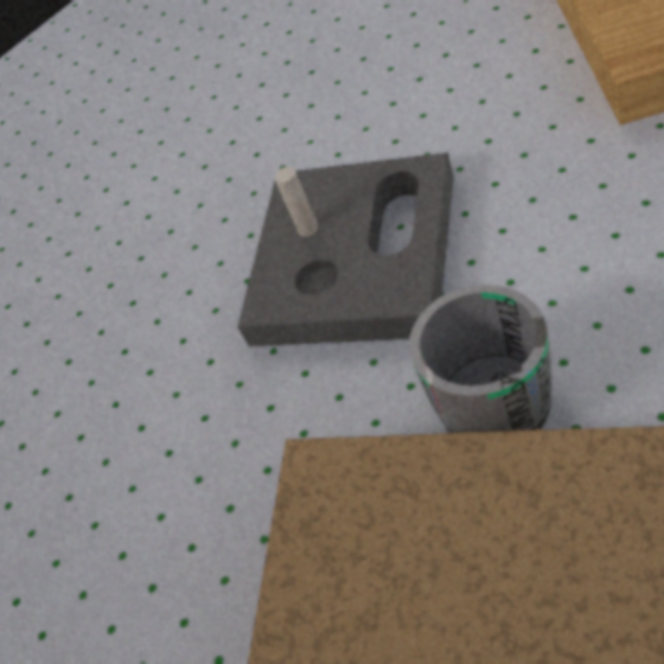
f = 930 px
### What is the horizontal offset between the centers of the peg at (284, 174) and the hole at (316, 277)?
Around 0.024 m

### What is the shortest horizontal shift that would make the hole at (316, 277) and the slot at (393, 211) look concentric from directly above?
Around 0.036 m

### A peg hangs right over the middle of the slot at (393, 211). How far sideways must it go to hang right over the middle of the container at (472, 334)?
Around 0.079 m

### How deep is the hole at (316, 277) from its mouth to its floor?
Around 0.004 m

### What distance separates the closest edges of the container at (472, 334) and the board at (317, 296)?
Around 0.014 m

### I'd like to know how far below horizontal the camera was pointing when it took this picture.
Around 49°

